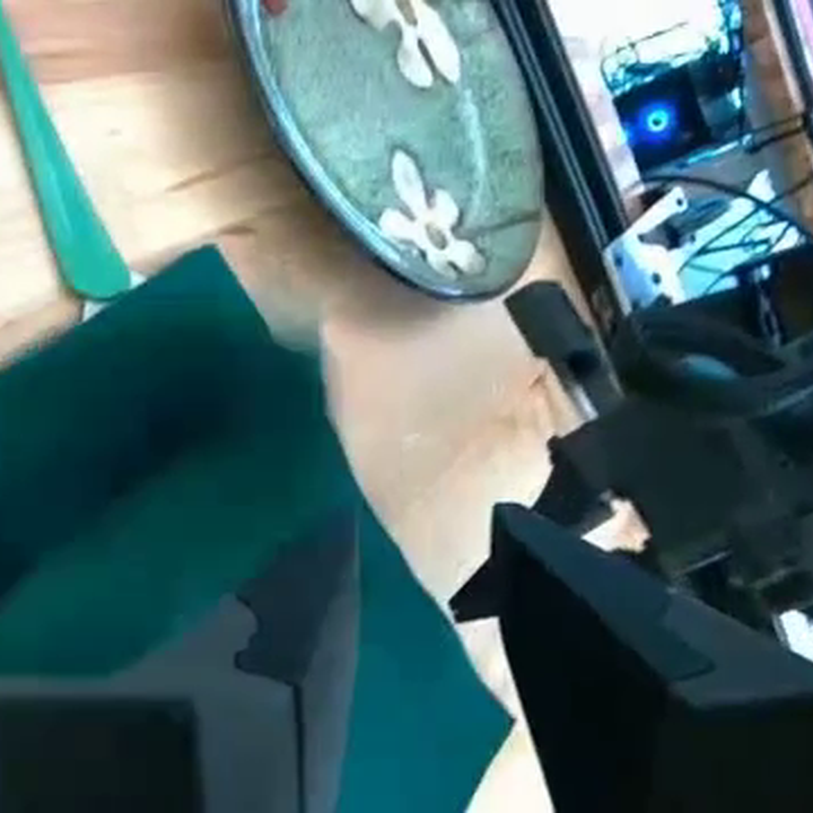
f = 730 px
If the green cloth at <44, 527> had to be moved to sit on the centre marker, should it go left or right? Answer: Right
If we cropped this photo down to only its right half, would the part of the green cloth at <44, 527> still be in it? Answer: No
